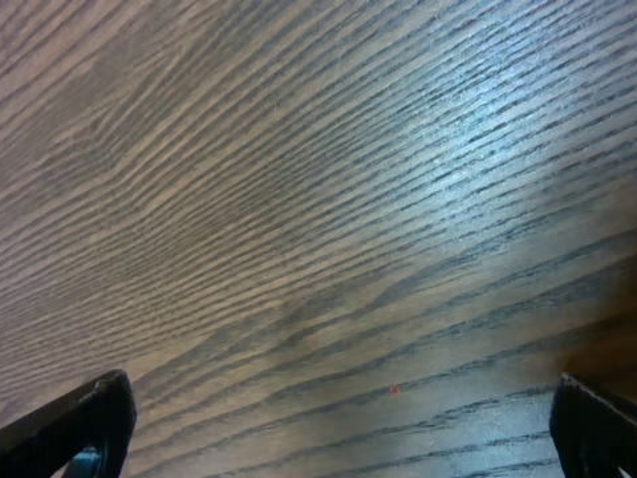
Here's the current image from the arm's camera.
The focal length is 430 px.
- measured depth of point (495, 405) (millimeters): 111
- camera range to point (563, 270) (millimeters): 98
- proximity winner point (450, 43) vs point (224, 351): point (450, 43)
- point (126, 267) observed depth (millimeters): 171
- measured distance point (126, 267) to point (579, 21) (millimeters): 164
